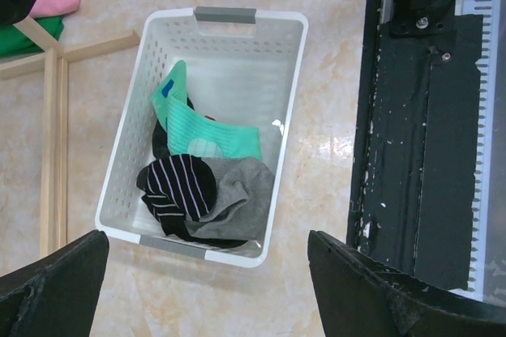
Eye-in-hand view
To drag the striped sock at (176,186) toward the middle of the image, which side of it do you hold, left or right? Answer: Right
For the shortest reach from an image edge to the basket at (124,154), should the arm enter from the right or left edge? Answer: Left
